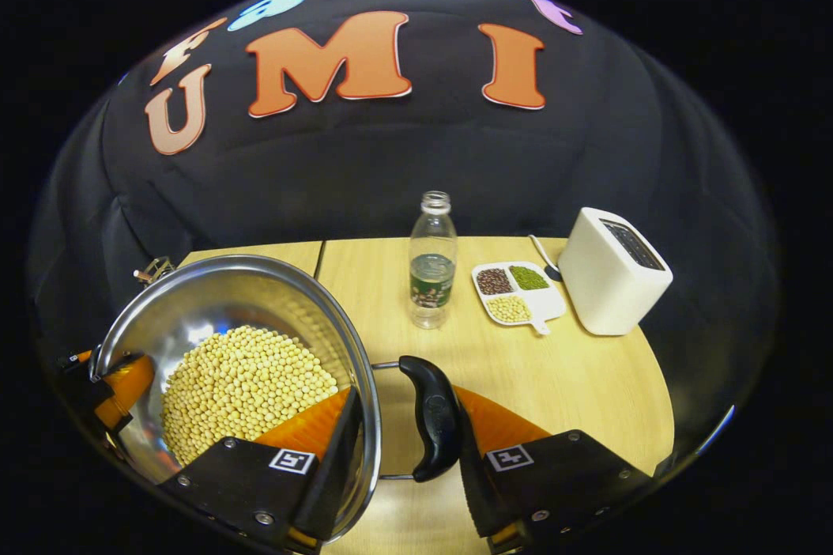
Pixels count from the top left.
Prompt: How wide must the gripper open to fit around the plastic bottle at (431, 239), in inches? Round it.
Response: 2

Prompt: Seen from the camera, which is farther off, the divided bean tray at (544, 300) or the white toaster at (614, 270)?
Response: divided bean tray

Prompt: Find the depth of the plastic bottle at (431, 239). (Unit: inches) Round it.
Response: 9

